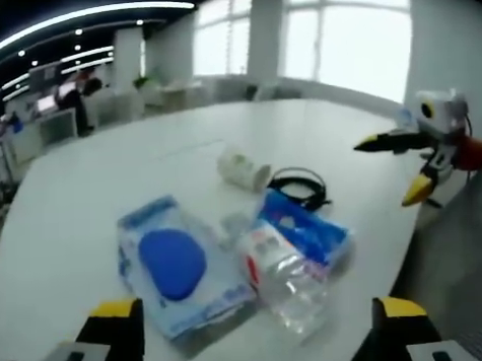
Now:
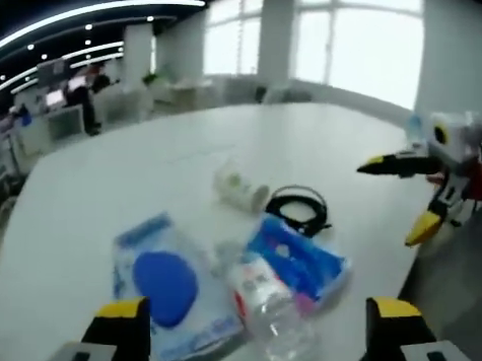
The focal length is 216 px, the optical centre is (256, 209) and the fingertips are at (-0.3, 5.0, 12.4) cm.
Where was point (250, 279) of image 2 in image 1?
[261, 242]
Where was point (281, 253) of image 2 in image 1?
[286, 224]
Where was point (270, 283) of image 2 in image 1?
[281, 245]
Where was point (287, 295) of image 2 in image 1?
[298, 257]
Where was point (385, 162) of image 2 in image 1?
[379, 140]
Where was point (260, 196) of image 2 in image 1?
[262, 175]
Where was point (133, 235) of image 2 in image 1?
[137, 216]
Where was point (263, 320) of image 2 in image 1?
[278, 279]
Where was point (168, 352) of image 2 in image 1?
[180, 324]
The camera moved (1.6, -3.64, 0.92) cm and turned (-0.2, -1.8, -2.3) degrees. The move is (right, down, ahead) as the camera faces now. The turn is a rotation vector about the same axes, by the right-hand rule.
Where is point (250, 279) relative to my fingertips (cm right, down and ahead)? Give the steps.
In image 1: (261, 242)
Lens distortion: too large to triangulate
Estimated depth ≈ 20.3 cm
Right of the camera ≈ -0.6 cm
Down from the camera ≈ 6.8 cm
Offset = (right, down, depth) − fingertips = (-0.6, 6.8, 20.3) − (-0.3, 5.0, 12.4) = (-0.3, 1.8, 7.9) cm
Would closing now pinch that exact spot? no
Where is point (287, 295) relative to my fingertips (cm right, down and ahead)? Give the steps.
In image 1: (298, 257)
Lens distortion: too large to triangulate
Estimated depth ≈ 19.3 cm
Right of the camera ≈ 3.0 cm
Down from the camera ≈ 8.2 cm
Offset = (right, down, depth) − fingertips = (3.0, 8.2, 19.3) − (-0.3, 5.0, 12.4) = (3.3, 3.2, 6.9) cm
Would closing now pinch that exact spot? no
